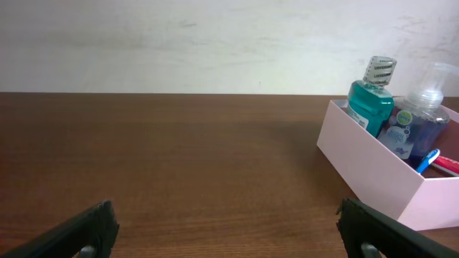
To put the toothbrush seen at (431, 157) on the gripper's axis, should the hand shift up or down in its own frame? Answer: Go down.
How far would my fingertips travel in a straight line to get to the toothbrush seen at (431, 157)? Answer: My estimate: 412 millimetres.
